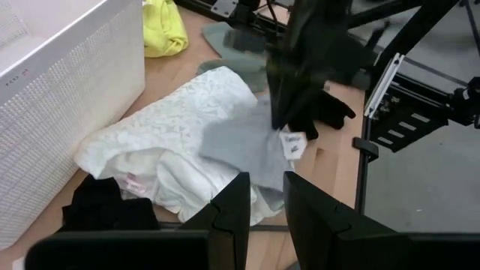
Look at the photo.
Looking down the gripper's axis, the fingertips are behind the light grey cloth at pixel [242, 143] by seven inches.
Only counting the approach direction, the black cloth at pixel [99, 212] is forward of the fingertip plane by six inches.
Aligning the claw with the black cloth at pixel [99, 212] in the end effector's frame takes eight inches to the left and six inches down.
